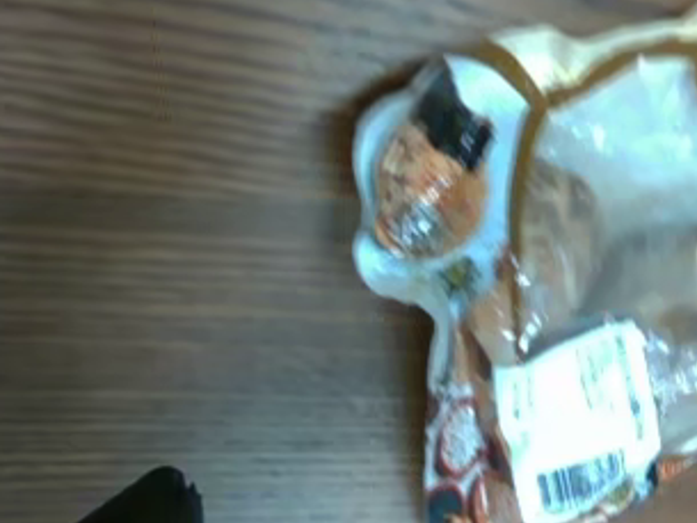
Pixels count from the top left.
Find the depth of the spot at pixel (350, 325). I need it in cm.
The depth is 20.1 cm.
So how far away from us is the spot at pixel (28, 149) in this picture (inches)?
It's roughly 7.2 in from the lens.
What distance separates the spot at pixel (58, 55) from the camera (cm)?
The depth is 17.8 cm.
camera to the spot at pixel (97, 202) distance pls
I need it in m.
Estimated at 0.186 m.
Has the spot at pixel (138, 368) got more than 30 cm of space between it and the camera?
No.
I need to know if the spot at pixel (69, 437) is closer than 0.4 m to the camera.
Yes.
